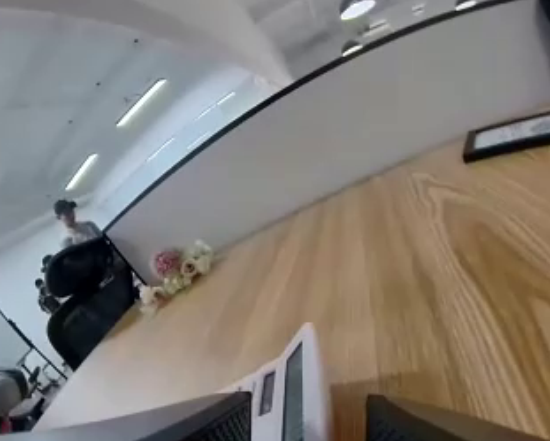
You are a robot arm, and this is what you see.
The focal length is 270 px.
Which has the lower depth value, point [496, 110] or point [439, 208]? Point [439, 208].
What's the z-distance of point [124, 273] from the camera? 101.6 cm.
At what distance from the camera does point [381, 266] appear? 24.1 cm.
What's the range from the camera to point [84, 101]? 433.9 cm.
Given point [193, 119] and point [160, 254], return the one farther from the camera. Point [193, 119].
dist point [84, 101] to point [496, 110]? 584.9 cm.
In the actual world, point [193, 119] is how far from point [160, 254]? 542.2 cm.
